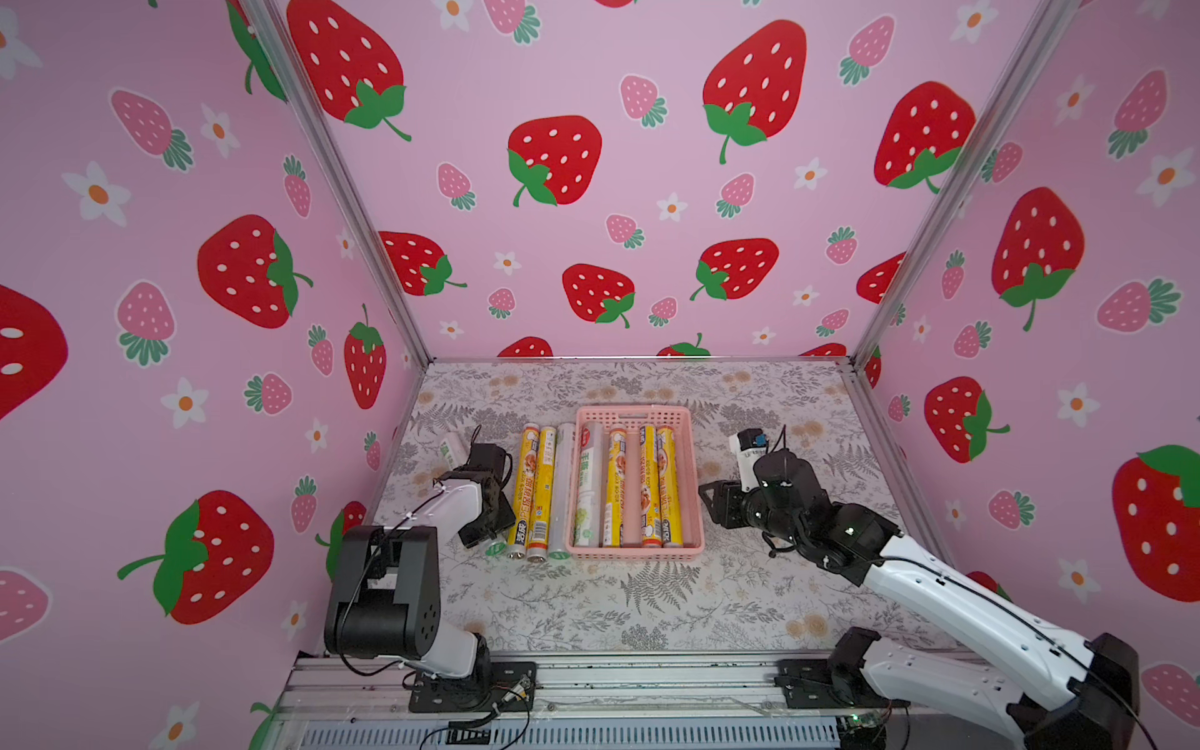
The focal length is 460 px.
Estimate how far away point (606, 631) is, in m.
0.815
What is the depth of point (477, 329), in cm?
120.6
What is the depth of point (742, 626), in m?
0.817
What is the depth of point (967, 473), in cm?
88.6
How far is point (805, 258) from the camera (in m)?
1.051
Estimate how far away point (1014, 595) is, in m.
0.800
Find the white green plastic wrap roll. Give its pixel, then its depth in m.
(592, 464), 0.981 m
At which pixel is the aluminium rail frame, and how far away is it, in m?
(325, 702), 0.740 m
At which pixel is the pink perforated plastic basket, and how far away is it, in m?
(682, 417), 1.031 m
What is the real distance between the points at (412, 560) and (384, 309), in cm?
81.5
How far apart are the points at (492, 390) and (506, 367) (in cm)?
8.6
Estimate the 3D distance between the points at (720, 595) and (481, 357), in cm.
85.5
